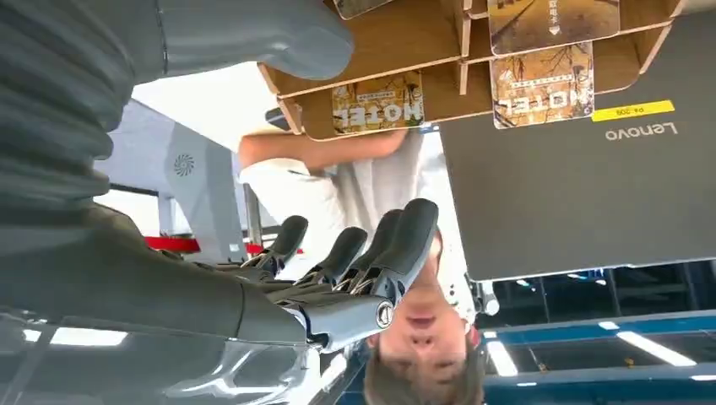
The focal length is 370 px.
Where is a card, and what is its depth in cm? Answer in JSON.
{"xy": [543, 79], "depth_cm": 19.8}
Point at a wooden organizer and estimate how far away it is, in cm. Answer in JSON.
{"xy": [425, 35], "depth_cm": 18.8}
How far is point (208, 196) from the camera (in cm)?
140.9
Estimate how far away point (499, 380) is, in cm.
321.0
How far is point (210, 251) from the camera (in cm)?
139.7
